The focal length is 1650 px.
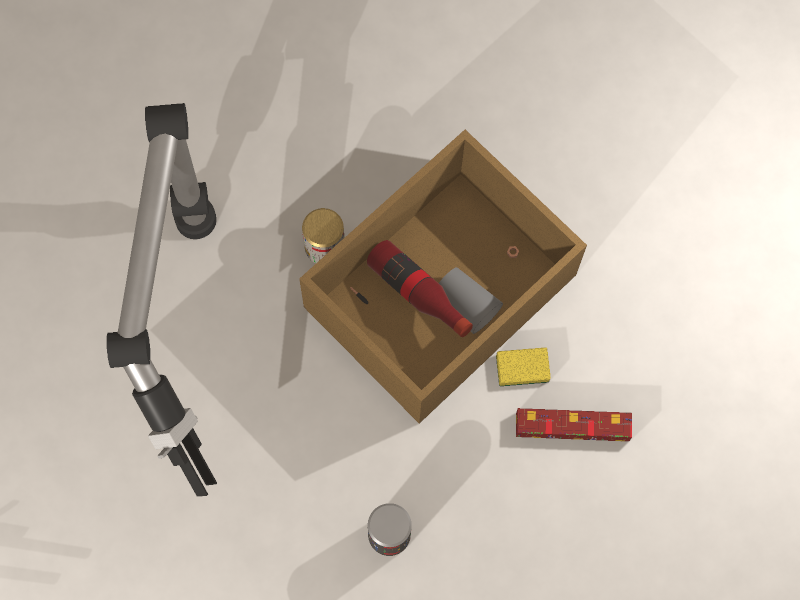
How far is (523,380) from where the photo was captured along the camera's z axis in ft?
9.620

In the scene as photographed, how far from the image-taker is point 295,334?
298.0 centimetres

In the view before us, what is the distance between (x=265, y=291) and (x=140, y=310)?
0.411 metres

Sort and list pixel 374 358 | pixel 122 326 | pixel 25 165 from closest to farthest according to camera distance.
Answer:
pixel 122 326, pixel 374 358, pixel 25 165

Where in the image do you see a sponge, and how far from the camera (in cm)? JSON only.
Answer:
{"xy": [523, 366], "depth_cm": 293.9}

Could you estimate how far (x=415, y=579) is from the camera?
2853 millimetres

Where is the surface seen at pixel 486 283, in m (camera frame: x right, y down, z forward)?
(0.157, -0.030, 3.009)

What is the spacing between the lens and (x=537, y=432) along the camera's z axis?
289.5 cm

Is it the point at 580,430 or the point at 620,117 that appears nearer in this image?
the point at 580,430

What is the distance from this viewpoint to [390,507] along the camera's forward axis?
277.9 centimetres

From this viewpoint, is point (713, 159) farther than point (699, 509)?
Yes

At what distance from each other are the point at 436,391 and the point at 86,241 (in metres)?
0.722

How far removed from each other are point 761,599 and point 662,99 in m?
0.945

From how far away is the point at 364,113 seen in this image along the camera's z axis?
310.8 cm

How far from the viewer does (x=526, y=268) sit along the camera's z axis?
301.8 cm

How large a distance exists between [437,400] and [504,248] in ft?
1.076

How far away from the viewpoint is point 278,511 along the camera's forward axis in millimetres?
2886

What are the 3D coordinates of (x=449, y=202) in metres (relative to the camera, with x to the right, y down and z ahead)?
(0.091, -0.180, 3.054)

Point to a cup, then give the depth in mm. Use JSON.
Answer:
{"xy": [470, 299], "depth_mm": 2924}
